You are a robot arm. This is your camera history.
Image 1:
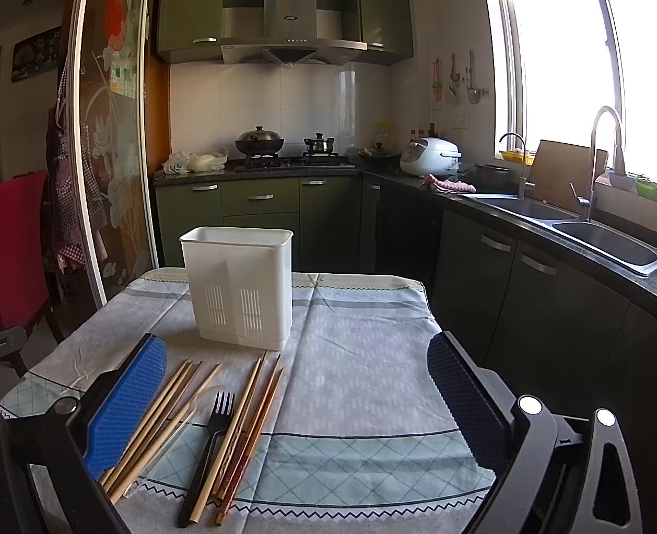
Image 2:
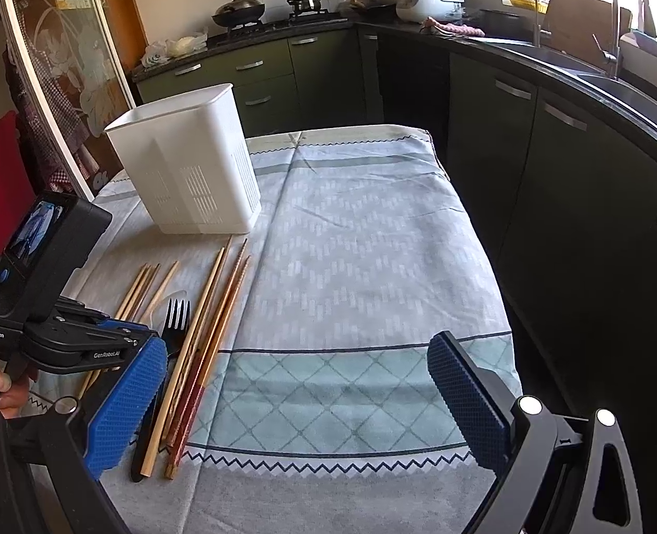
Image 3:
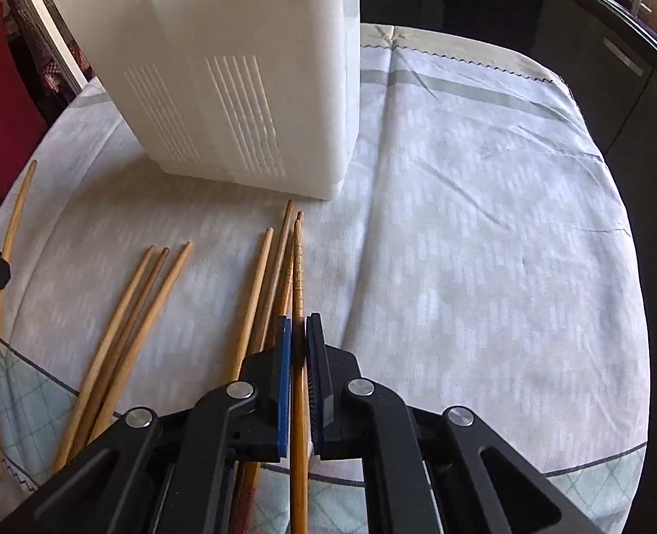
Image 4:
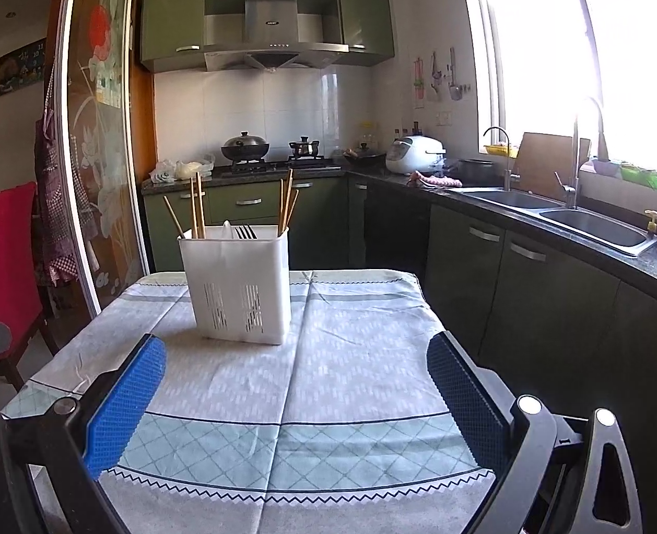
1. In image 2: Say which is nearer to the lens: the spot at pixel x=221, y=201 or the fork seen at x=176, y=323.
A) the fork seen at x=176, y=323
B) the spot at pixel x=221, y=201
A)
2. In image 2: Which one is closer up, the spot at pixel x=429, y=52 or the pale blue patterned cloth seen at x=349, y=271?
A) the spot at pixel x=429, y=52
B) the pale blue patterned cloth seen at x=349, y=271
B)
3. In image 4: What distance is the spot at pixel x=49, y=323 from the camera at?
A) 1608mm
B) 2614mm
A)
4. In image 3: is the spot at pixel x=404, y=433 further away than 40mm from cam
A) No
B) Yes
B)
